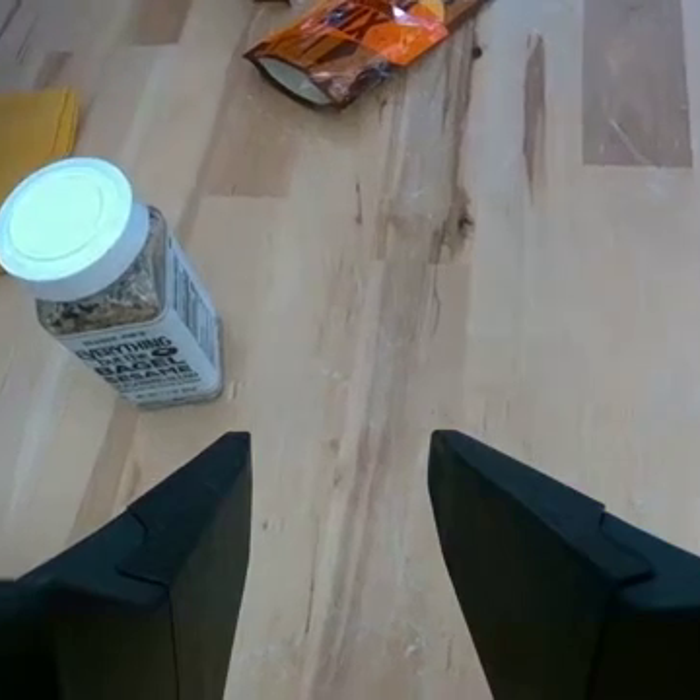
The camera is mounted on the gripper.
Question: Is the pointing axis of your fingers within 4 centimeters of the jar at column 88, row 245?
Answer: no

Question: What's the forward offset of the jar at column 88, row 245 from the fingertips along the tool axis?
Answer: 8.2 centimeters

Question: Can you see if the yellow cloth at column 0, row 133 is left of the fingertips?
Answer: yes

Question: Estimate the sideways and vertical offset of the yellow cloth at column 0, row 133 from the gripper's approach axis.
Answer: 16.4 centimeters left and 5.3 centimeters up

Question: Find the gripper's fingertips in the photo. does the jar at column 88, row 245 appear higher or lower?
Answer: higher

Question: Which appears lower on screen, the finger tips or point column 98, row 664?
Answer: point column 98, row 664

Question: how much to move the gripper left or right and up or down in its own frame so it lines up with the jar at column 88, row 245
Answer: 6.2 centimeters left and 2.4 centimeters up

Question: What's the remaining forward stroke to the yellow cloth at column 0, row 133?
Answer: 28.3 centimeters

